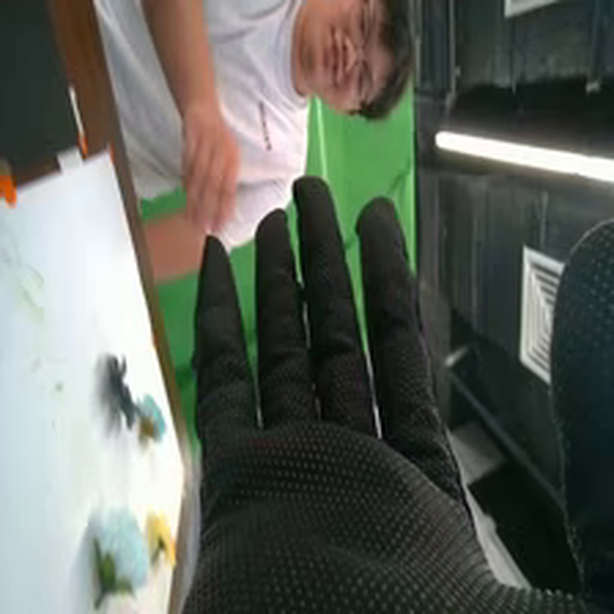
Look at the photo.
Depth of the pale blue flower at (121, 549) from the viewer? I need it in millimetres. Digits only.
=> 241
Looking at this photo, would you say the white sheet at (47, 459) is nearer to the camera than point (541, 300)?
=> yes
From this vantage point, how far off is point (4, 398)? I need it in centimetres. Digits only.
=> 18.7
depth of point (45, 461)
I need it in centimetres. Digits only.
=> 21.3
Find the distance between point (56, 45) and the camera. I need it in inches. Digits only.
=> 10.8
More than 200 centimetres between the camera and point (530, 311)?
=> no
